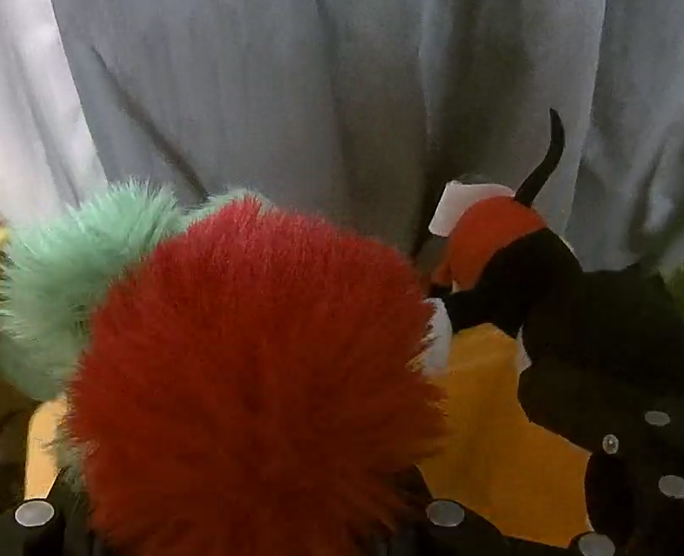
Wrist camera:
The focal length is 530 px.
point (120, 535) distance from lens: 2.7 in
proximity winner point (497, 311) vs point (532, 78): point (497, 311)
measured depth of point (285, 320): 3.2 in
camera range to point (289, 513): 2.9 in
